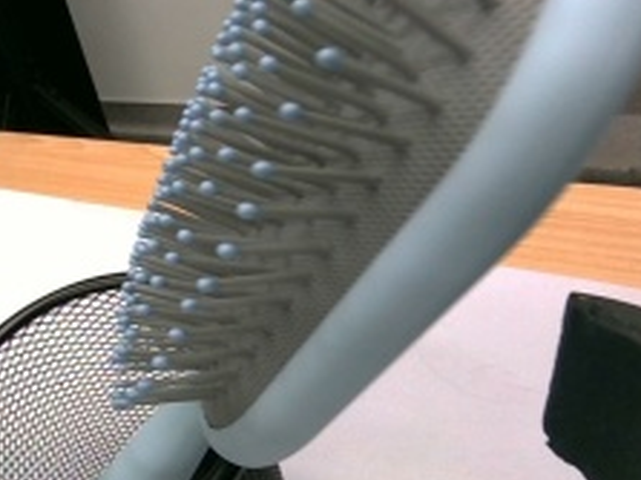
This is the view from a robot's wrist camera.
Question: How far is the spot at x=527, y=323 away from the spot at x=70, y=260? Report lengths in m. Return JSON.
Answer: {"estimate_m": 0.242}

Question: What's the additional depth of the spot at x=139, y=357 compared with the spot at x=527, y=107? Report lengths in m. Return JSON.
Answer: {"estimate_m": 0.035}

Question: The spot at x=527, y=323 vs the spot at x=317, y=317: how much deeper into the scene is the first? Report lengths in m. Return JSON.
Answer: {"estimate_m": 0.190}

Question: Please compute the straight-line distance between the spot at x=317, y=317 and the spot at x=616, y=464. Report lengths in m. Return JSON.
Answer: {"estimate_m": 0.042}

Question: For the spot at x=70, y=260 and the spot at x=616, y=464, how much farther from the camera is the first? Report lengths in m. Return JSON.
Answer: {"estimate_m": 0.263}

